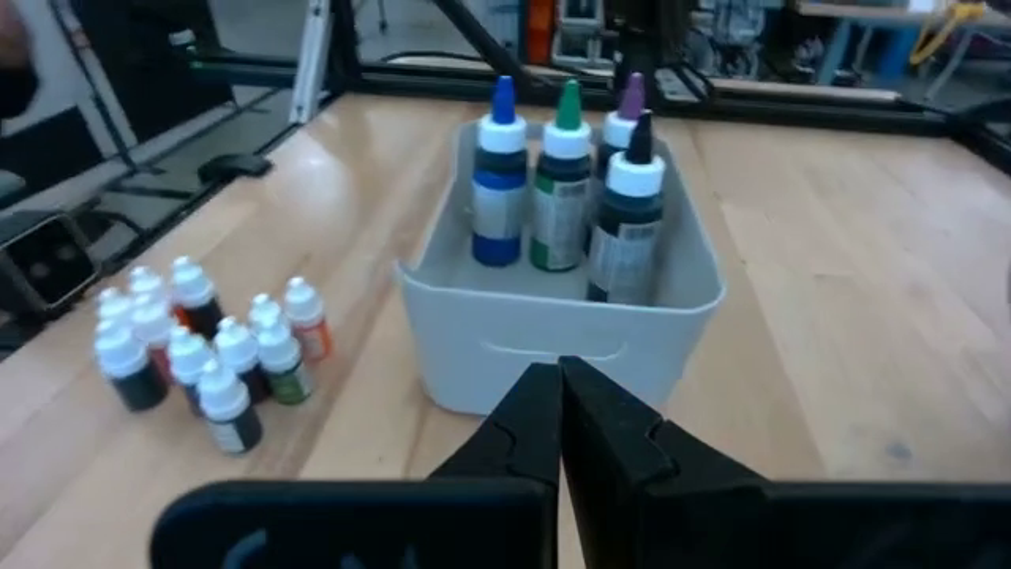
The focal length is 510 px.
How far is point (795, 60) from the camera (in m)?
2.417
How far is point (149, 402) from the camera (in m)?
0.246
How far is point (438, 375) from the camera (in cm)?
23.4
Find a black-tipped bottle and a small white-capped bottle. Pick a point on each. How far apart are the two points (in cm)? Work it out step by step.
Black-tipped bottle: pixel (629, 214), depth ≈ 26.4 cm
Small white-capped bottle: pixel (229, 413), depth ≈ 21.5 cm
Gap across the image ≈ 20.3 cm
Depth gap = 26.4 − 21.5 = 4.9 cm
Total distance = √(gap across the image² + depth gap²) = √(20.3² + 4.9²) = 20.9 cm
